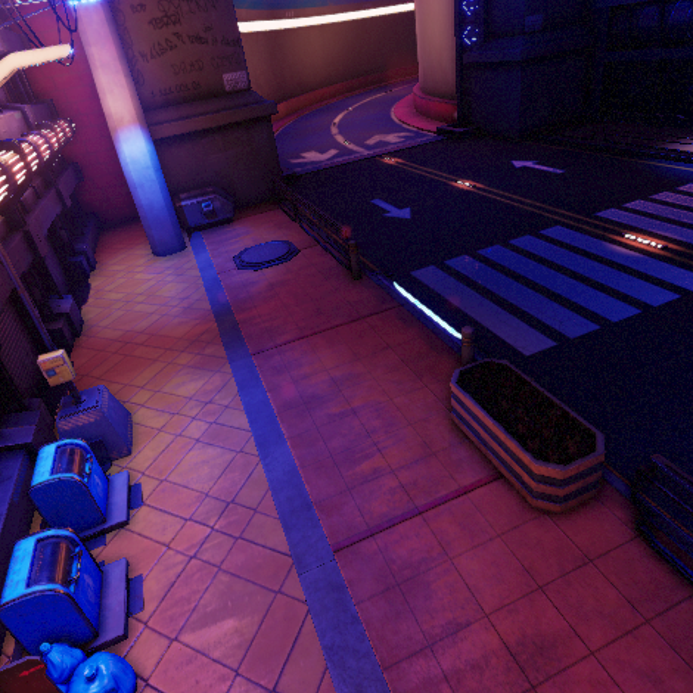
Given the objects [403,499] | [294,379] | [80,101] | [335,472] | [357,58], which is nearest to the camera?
[403,499]

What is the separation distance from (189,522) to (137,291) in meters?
9.14

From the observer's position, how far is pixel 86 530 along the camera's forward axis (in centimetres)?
687

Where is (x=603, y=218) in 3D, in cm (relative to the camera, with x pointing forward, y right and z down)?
(1405, 755, -383)

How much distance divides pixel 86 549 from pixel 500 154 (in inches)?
870

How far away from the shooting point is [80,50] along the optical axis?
54.9 feet

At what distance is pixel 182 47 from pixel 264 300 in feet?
37.6

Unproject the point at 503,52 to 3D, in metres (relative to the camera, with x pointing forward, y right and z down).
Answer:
(21.68, 7.47, -14.13)

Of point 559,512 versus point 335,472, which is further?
point 335,472

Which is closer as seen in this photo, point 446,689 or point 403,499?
point 446,689

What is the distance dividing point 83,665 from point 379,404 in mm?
5216

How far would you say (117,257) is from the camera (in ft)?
54.9

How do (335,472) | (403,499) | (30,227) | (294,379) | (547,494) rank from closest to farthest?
(547,494) < (403,499) < (335,472) < (294,379) < (30,227)

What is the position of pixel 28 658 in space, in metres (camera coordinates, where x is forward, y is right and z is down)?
(3.75, -2.45, 2.37)

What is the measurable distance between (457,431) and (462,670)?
3.26 metres

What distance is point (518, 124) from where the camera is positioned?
23.0 meters

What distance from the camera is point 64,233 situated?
15421 millimetres

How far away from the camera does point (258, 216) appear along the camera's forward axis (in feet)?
60.6

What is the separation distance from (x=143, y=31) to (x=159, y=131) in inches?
136

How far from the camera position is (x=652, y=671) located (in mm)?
4953

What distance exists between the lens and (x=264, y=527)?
22.0 feet

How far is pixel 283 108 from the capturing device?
4434 cm

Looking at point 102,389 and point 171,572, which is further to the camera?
point 102,389
